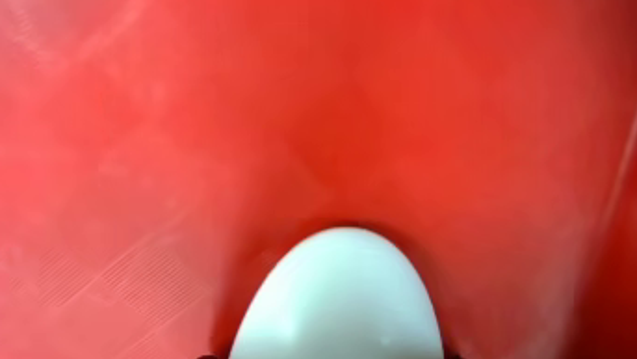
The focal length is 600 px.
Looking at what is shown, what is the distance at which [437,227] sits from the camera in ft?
0.284

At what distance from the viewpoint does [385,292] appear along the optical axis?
8.4 cm

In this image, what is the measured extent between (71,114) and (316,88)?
0.035 m

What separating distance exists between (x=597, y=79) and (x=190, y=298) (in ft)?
0.219

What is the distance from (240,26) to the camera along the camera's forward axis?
0.079m

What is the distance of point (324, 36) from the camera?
0.079 meters

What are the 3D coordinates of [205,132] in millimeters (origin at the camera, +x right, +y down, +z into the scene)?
(-16, -7, 85)

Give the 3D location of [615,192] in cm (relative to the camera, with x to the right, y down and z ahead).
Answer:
(4.2, 0.2, 8.3)

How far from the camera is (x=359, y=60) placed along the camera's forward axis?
8.0 centimetres

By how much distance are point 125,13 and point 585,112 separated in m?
0.063

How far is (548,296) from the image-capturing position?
0.090 metres

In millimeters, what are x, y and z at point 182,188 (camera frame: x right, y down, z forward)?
(-20, 1, 88)

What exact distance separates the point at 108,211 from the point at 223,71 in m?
0.028

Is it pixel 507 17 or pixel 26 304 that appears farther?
pixel 26 304

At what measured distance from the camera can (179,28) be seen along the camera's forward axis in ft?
0.263

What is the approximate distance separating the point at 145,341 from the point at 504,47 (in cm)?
7.1

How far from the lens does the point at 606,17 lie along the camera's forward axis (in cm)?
7.5

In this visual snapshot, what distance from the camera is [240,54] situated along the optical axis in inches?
3.18

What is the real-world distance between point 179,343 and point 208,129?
3.7 cm
